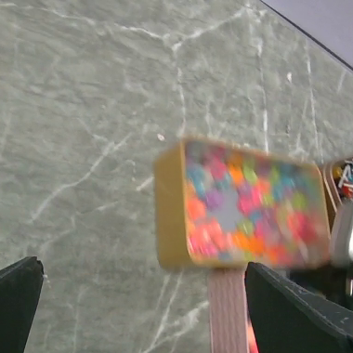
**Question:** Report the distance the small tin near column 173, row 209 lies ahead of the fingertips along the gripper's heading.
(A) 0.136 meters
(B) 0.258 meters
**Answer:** (A) 0.136 meters

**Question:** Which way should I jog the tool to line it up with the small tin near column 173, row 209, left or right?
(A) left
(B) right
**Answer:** (B) right

